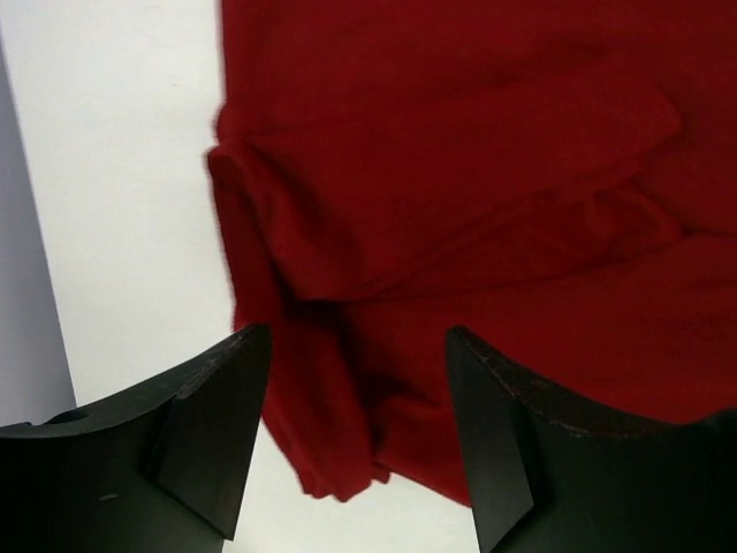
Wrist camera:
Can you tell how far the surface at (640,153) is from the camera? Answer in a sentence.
The distance from the camera to the surface at (640,153) is 14.9 centimetres.
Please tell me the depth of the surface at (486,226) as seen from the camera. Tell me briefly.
The surface at (486,226) sits 17.7 centimetres from the camera.
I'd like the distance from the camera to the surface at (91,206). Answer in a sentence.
The distance from the camera to the surface at (91,206) comes out to 30.1 centimetres.
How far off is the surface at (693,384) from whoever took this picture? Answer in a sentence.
From where the picture was taken, the surface at (693,384) is about 16.0 centimetres away.
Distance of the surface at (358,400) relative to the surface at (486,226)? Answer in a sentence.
The real-world distance between the surface at (486,226) and the surface at (358,400) is approximately 9.4 centimetres.
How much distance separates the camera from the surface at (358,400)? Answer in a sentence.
The estimated depth of the surface at (358,400) from the camera is 20.2 centimetres.
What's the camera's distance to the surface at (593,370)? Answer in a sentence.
The range from the camera to the surface at (593,370) is 17.5 centimetres.
